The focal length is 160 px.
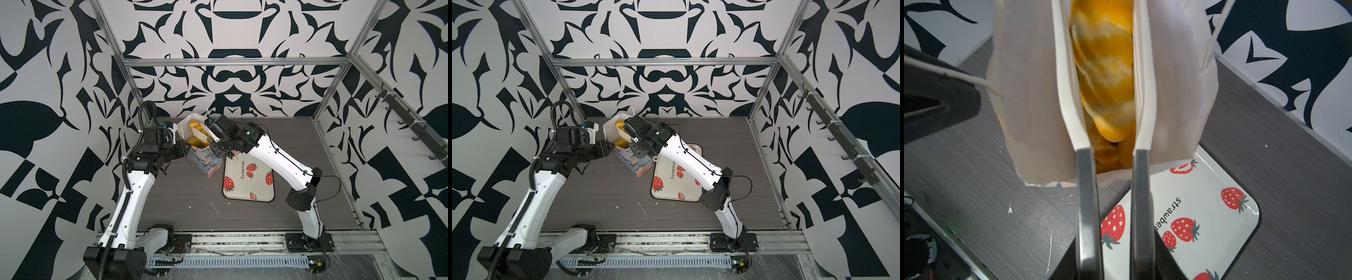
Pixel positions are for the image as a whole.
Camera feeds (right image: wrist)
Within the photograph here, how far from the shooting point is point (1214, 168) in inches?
14.78

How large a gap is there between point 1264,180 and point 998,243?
0.620 m

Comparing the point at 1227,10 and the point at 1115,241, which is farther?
the point at 1227,10

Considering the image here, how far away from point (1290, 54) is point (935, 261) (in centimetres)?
85.7

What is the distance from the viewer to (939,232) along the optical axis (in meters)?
0.322

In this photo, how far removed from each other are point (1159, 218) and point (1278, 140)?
365 millimetres

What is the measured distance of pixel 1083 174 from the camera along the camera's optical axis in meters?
0.073

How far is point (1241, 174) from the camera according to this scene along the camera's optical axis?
384 mm

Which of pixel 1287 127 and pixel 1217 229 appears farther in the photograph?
pixel 1287 127

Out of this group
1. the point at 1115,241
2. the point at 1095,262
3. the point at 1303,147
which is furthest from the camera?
the point at 1303,147

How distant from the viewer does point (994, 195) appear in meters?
0.342

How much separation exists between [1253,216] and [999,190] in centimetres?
57.2

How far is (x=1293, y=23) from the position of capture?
1.061 ft

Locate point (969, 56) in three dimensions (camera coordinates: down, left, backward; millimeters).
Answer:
(-198, 367, -391)

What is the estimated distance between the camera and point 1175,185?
363 mm

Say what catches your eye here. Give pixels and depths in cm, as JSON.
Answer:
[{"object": "cream rectangular tray", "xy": [1219, 174], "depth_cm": 37.4}]

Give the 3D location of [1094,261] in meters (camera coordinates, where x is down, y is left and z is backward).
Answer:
(0.045, 0.009, -0.063)

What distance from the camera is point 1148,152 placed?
0.078 metres
